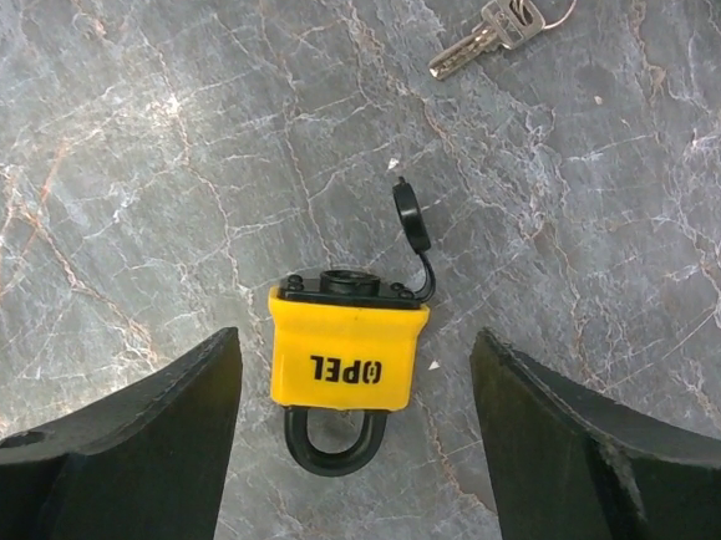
Find the distance between the black dust cap at column 407, row 213 and the camera.
A. 9.7 centimetres
B. 16.6 centimetres
B.
Is it the case that the yellow padlock at column 345, row 355 is closer to the camera than the spot at column 685, row 45?
A. Yes
B. No
A.
In three-dimensional space, how far apart are the yellow padlock at column 345, row 355 and the black dust cap at column 407, row 213?
A. 9.9 centimetres
B. 4.7 centimetres
B.
When you look at this picture and think about how far things are from the camera, which would you say is nearer, the spot at column 547, row 81 or the spot at column 230, row 362?
A. the spot at column 547, row 81
B. the spot at column 230, row 362
B.
Estimate the distance that separates the spot at column 548, row 319 and the table at column 23, row 163.
A. 12.4 centimetres
B. 8.1 centimetres
C. 19.0 centimetres
C.
depth from camera for the table at column 23, row 163
A. 9.2 centimetres
B. 18.2 centimetres
C. 4.7 centimetres
B.
